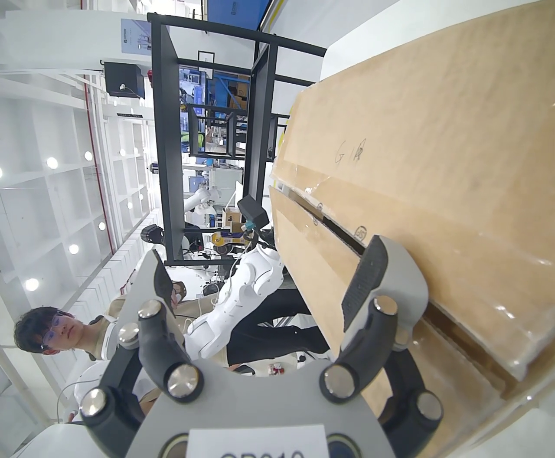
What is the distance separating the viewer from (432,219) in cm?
8.4

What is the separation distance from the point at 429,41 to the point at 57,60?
4.040 meters

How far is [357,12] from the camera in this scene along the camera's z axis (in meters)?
1.264

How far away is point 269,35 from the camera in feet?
1.986

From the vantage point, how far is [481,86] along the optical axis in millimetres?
67

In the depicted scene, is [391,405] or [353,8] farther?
[353,8]

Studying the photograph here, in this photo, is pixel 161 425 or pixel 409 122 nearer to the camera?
pixel 161 425

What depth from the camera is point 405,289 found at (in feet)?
0.247

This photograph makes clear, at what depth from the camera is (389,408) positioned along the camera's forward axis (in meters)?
0.068

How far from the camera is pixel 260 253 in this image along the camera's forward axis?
1.515 feet

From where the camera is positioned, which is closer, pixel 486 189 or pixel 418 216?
pixel 486 189

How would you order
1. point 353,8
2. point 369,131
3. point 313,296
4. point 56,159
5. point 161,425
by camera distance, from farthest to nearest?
point 56,159
point 353,8
point 313,296
point 369,131
point 161,425

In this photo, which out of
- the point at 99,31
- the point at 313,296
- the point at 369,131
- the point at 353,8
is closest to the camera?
the point at 369,131

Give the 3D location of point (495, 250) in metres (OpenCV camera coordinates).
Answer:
(0.074, 0.007, 0.062)

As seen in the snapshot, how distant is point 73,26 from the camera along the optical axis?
219.1 cm

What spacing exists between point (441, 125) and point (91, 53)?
390.7cm

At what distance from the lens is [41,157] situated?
3076 mm

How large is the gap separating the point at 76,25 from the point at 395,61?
397.5 centimetres

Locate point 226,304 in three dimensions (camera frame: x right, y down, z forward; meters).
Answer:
(-0.104, 0.187, 0.511)

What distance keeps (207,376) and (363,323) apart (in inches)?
2.02

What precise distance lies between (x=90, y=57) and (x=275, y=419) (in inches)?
154.94

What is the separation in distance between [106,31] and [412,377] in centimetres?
393.2

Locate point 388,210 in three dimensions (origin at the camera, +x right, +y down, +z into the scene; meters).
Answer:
(0.063, -0.009, 0.109)
